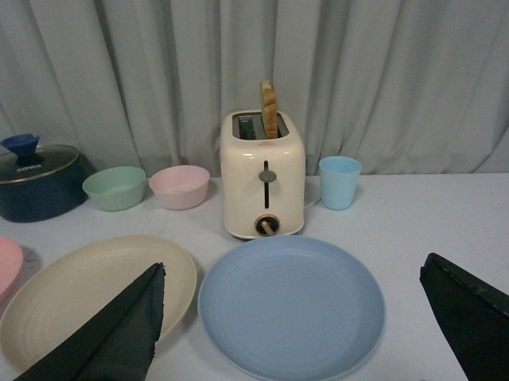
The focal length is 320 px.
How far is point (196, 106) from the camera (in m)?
0.611
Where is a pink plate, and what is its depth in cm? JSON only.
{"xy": [11, 253], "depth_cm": 48.6}
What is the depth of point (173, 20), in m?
0.525
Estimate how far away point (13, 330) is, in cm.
35.5
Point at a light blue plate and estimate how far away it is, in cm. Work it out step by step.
Position in the image: (292, 309)
Edges: (198, 308), (384, 308)
Span in pixels = 384 - 198 = 186 px
True span ≈ 21.8 cm
Distance from the camera = focal length * true span / span in pixels = 320 * 21.8 / 186 = 37.5 cm
